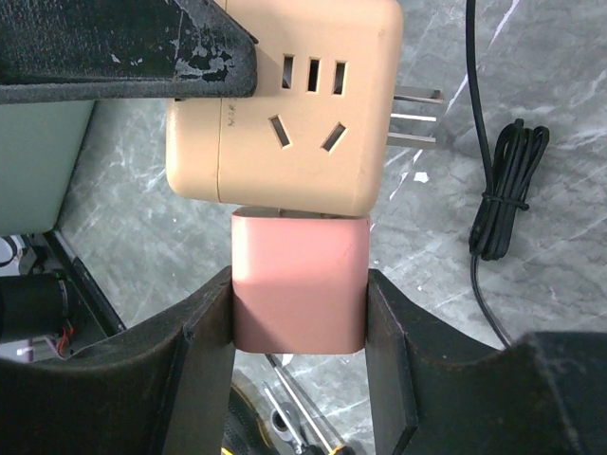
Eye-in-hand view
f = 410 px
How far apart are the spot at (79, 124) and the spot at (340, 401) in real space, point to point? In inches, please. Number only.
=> 14.1
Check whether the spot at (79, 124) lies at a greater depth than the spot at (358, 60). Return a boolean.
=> true
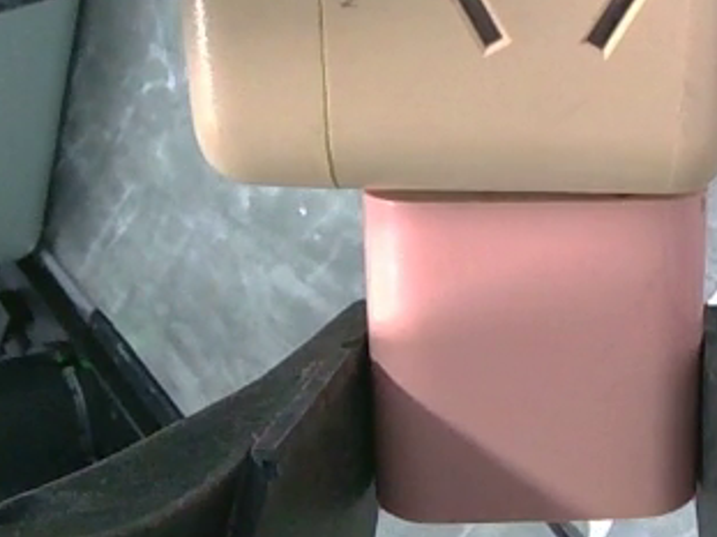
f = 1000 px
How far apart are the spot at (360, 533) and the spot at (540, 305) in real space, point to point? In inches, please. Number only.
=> 1.4
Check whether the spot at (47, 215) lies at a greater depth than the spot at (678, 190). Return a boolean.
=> true
